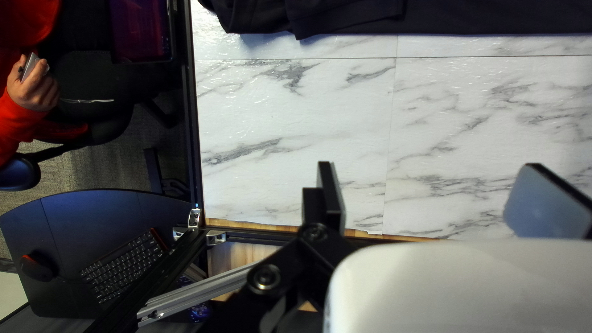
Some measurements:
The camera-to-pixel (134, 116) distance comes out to 150.1 centimetres.
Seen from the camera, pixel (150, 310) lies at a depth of 37.9 centimetres.
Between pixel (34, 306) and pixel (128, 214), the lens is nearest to pixel (128, 214).
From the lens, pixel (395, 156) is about 49.8 centimetres away.
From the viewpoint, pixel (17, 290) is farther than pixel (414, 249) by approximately 107.9 centimetres.
